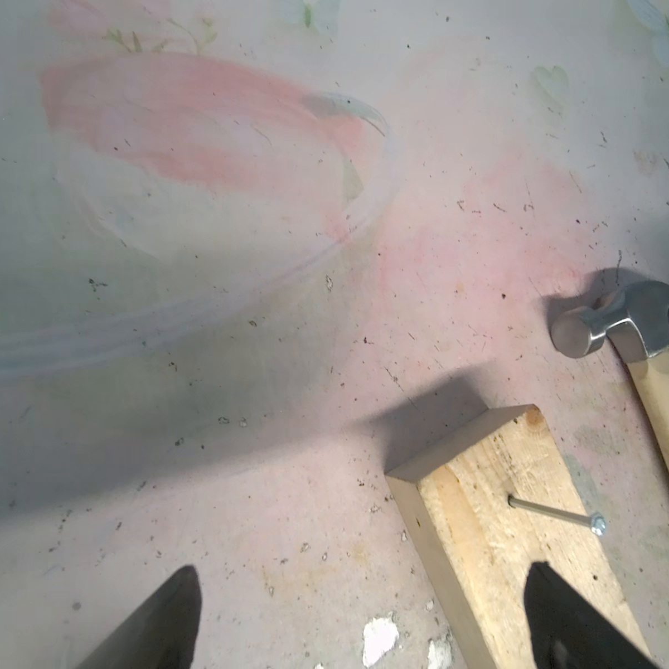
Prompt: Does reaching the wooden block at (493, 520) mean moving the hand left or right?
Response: right

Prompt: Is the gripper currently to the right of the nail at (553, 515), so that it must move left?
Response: nope

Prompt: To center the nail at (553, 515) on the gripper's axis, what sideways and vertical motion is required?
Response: right by 9.1 centimeters; down by 5.4 centimeters

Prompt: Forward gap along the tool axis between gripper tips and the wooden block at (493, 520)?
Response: about 6.0 centimeters

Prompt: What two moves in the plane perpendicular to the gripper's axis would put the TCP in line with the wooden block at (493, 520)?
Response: right by 6.1 centimeters; down by 5.3 centimeters

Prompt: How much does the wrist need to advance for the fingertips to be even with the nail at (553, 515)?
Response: about 6.5 centimeters

